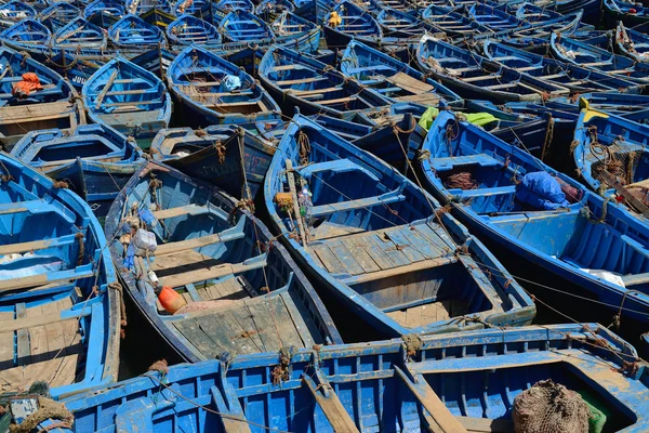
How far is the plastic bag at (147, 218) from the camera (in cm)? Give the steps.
Edge pixels: (140, 208), (153, 227)
True span: about 37.7 cm
Span in pixels = sqrt((153 - 140)^2 + (227 - 208)^2) = 23 px
Focal length: about 610 px
Distance from the camera = focal length * true span / span in pixels = 610 * 37.7 / 23 = 999.9 cm
